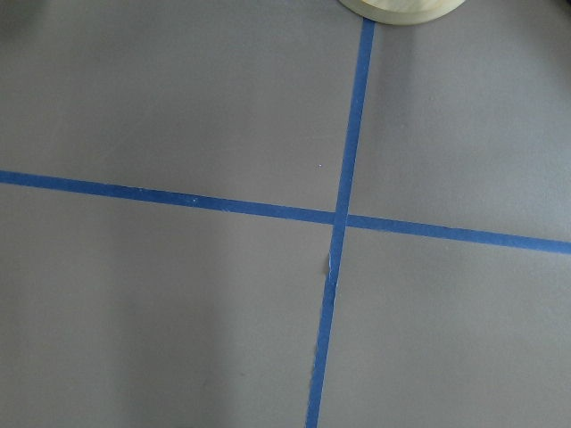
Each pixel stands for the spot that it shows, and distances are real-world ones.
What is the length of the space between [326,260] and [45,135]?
243mm

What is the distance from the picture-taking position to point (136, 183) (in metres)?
0.33

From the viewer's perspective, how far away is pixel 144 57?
1.050 feet

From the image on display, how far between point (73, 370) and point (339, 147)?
0.28m

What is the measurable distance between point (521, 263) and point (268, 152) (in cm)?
22.8

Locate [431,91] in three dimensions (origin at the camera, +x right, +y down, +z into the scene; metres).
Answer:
(0.115, -0.097, 0.329)

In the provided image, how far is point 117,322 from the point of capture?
33.6 centimetres

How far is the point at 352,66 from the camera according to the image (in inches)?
12.81

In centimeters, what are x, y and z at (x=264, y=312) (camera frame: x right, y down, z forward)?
(-1.8, 8.2, 33.9)

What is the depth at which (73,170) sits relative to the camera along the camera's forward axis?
325 millimetres

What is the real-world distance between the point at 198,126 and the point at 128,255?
0.388 ft

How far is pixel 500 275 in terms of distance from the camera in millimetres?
342

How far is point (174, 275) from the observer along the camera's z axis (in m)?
0.33

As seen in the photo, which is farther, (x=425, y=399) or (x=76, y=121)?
(x=425, y=399)

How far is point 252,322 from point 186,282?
2.49 inches

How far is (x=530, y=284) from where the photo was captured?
1.128 feet

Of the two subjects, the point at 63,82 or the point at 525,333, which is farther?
the point at 525,333

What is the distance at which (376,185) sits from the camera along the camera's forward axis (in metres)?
0.33

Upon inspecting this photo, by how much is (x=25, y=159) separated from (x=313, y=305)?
0.26m

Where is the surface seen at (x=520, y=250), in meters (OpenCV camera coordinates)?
(0.194, 0.031, 0.341)
